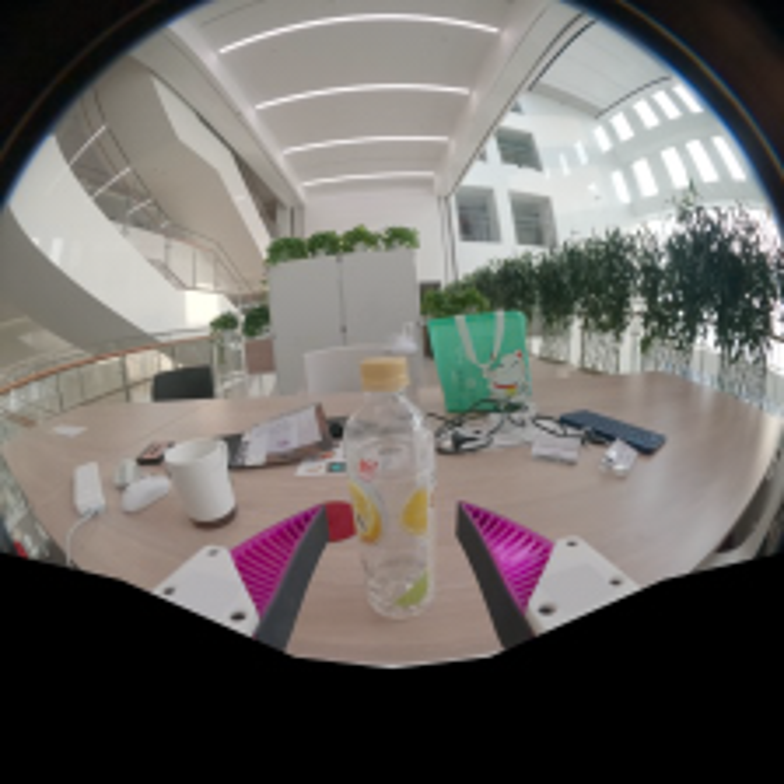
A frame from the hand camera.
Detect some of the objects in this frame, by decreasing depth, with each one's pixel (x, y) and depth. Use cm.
1. green potted plant: [253, 323], 325.7 cm
2. green potted plant: [225, 327], 319.6 cm
3. green potted plant: [456, 299], 315.8 cm
4. green potted plant: [558, 278], 312.0 cm
5. green potted plant: [393, 236], 307.1 cm
6. green potted plant: [355, 239], 303.8 cm
7. green potted plant: [323, 243], 303.4 cm
8. green potted plant: [285, 250], 298.1 cm
9. black chair: [183, 383], 147.5 cm
10. white chair: [337, 369], 120.1 cm
11. green shopping bag: [477, 358], 74.6 cm
12. clipboard with paper: [285, 439], 62.2 cm
13. red round object: [337, 516], 37.8 cm
14. white cup: [197, 470], 31.7 cm
15. clear plastic bottle: [390, 446], 18.7 cm

